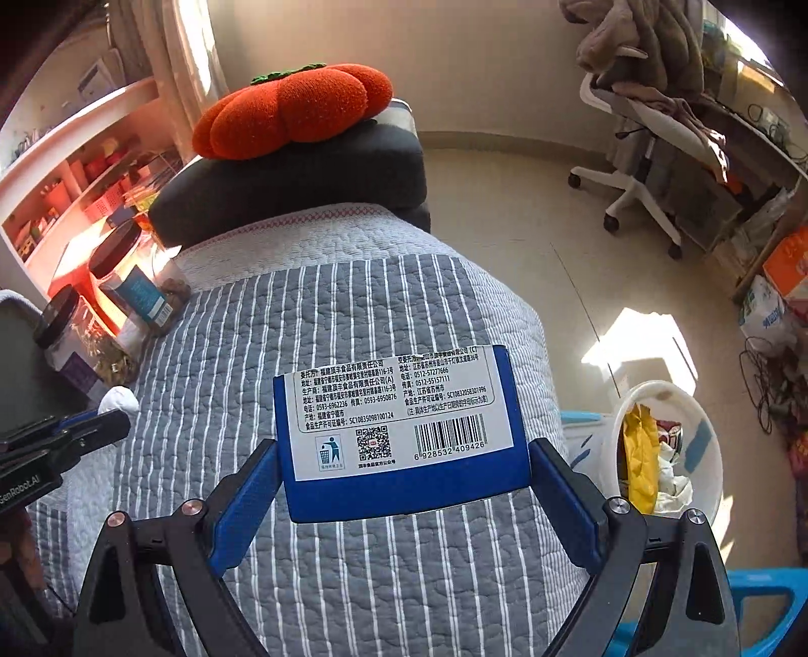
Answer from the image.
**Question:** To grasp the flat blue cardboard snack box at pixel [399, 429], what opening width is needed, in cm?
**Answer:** 5.4 centimetres

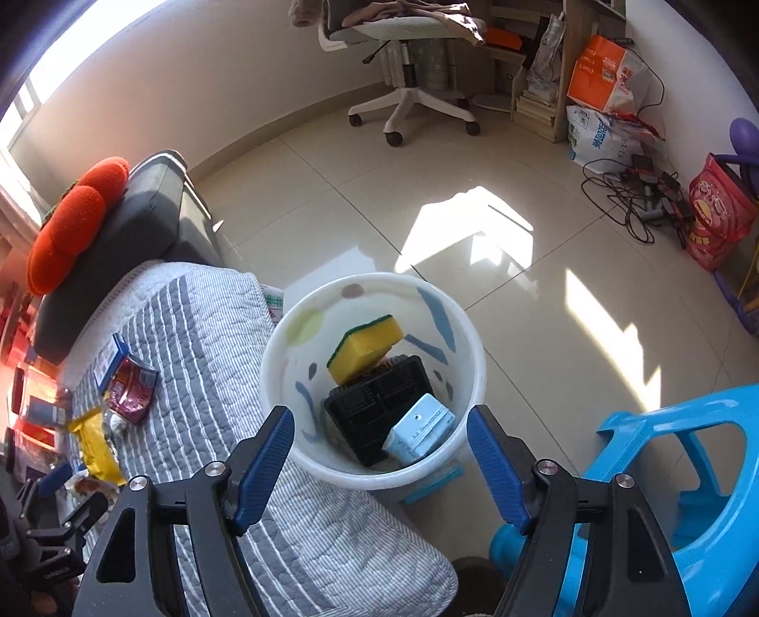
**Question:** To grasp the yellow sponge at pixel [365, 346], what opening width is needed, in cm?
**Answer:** 4.5 centimetres

